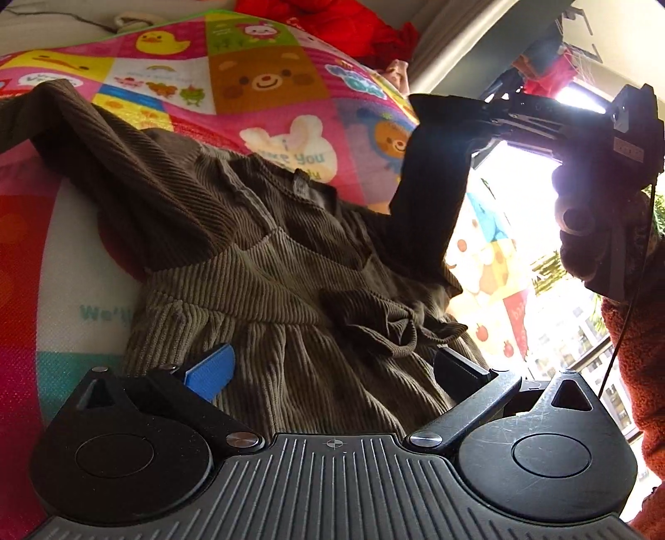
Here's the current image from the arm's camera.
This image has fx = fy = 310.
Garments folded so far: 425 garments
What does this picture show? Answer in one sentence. It shows a small brown corduroy-like dress with a bow lying on a bright cartoon-patterned mat, with gripper devices around it.
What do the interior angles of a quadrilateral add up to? 360 degrees
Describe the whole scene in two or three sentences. A brown ribbed garment with long sleeves and a bow is spread over a colourful mat printed with cartoon animals. A black gripper is at the bottom of the view, and on the right a person in a fuzzy orange-red sleeve holds another dark device that is gripping one of the sleeves. Bright light comes in from a window on the right.
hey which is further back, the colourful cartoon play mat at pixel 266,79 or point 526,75 point 526,75
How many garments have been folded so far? 425 garments
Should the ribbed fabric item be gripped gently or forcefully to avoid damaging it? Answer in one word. Gently
